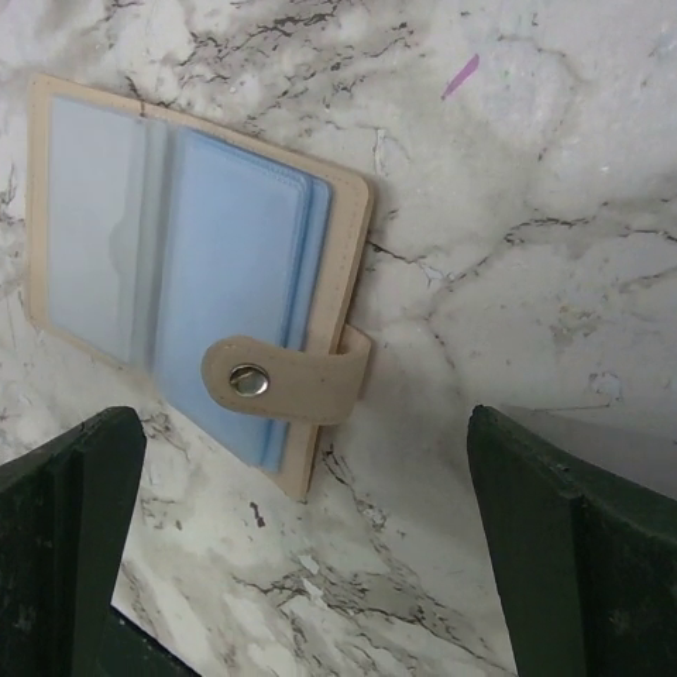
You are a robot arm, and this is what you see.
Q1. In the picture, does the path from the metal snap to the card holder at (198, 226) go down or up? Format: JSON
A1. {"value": "up"}

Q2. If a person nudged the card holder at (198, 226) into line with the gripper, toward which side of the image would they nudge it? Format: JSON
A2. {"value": "right"}

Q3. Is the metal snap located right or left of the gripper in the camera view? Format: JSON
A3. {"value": "left"}

